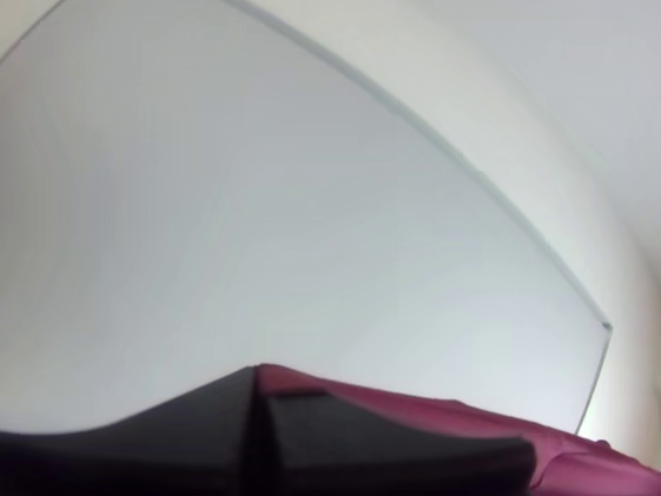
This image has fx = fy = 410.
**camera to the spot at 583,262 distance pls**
1.015m

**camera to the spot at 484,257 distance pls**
0.924m

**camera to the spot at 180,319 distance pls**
0.680m

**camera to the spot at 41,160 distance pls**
0.651m

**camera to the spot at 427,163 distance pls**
0.923m

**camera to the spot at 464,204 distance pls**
0.935m

